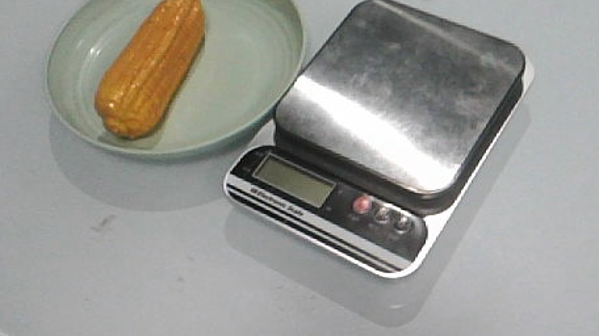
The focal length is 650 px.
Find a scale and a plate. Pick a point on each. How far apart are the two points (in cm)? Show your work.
Scale: pixel (385, 129), depth ≈ 42.4 cm
Plate: pixel (247, 61), depth ≈ 50.9 cm
Offset across the image ≈ 12.3 cm
Depth offset = 50.9 - 42.4 = 8.5 cm
Straight-line distance = sqrt(offset across the image^2 + depth offset^2) = sqrt(12.3^2 + 8.5^2) = 15.0 cm
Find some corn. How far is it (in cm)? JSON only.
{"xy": [137, 89], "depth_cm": 45.0}
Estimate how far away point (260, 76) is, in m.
0.498
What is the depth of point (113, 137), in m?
0.473
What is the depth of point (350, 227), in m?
0.404
